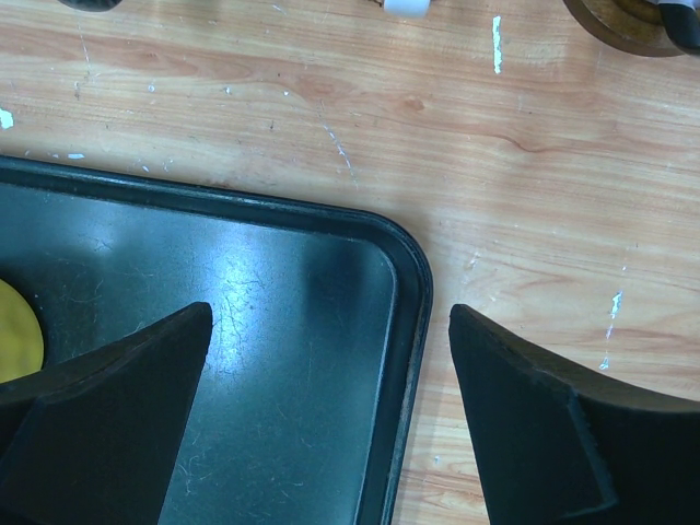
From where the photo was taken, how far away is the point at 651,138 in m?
0.204

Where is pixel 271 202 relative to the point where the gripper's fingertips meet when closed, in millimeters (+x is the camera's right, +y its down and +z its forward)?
(-28, -45, 45)

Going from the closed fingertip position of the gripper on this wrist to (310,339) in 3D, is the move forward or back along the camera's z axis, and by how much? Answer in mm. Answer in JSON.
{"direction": "forward", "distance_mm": 77}

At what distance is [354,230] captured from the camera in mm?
207

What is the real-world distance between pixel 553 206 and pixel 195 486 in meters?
0.248

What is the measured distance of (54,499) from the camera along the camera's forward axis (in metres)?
0.072

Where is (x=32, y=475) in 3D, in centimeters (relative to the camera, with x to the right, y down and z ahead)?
(-4.9, 3.4, 6.6)

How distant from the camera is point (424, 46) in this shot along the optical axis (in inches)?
8.05

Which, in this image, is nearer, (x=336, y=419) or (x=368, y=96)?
(x=368, y=96)

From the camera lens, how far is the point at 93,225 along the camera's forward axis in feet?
0.733

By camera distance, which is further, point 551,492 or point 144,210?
point 144,210

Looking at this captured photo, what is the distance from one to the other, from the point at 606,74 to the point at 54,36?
0.274 m

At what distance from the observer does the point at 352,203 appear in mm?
216

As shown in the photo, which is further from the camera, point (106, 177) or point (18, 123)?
point (18, 123)

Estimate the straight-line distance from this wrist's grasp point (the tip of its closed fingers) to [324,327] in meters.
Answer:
0.077

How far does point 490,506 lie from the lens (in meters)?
0.108

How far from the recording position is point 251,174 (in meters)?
0.217

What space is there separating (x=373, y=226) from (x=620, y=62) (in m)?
0.142

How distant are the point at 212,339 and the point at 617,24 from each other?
247mm

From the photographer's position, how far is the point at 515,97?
20.5 centimetres

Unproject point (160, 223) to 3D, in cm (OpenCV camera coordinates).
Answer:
(-9.8, -1.9, 22.1)

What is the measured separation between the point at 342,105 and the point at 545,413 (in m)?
0.173

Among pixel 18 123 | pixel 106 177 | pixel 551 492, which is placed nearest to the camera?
pixel 551 492

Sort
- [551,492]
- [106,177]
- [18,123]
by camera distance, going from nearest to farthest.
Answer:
1. [551,492]
2. [106,177]
3. [18,123]

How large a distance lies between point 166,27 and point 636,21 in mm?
220

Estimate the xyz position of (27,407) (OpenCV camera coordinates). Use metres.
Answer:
(-0.049, 0.023, 0.064)

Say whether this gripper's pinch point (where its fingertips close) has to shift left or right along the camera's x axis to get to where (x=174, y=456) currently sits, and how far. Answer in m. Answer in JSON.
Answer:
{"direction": "left", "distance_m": 0.043}
